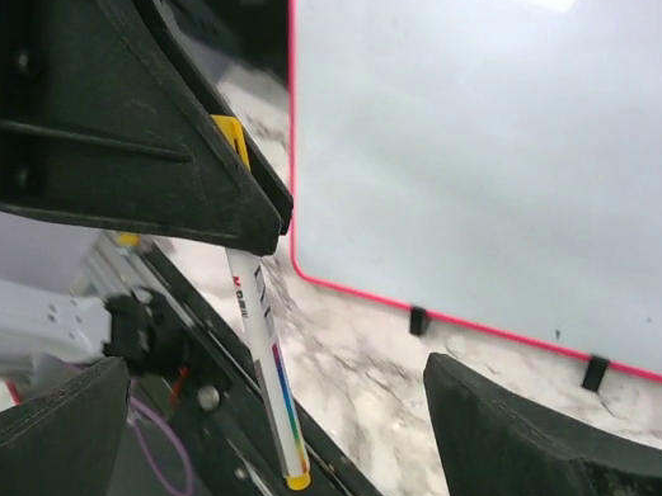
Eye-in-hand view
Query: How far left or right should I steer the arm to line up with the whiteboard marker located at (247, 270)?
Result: left 0.01m
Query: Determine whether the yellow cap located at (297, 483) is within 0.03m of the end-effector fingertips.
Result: no
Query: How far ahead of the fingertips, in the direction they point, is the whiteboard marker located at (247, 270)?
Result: 0.03m
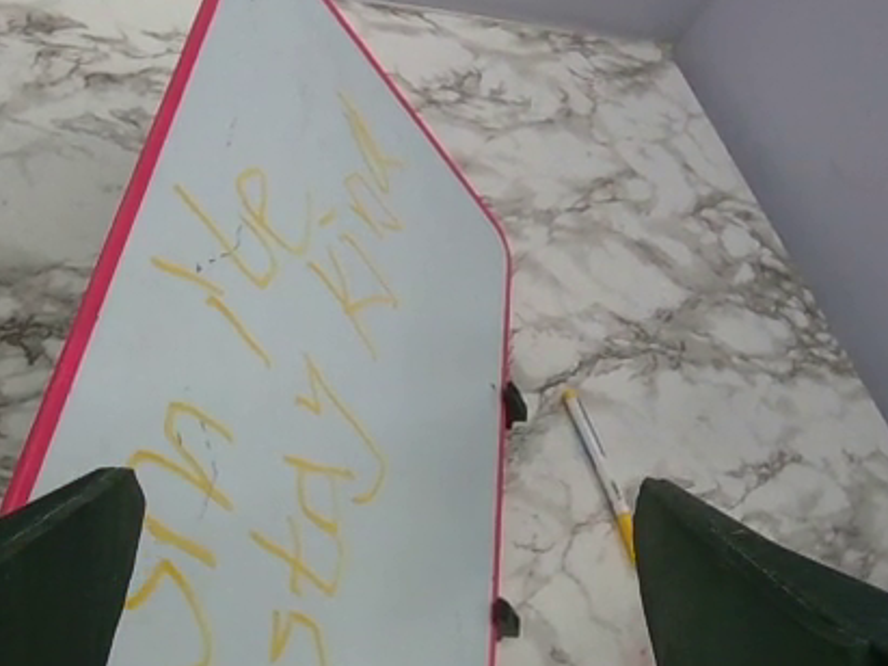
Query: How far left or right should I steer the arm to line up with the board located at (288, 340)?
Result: left 0.05m
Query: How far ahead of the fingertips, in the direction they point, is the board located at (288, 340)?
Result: 0.19m
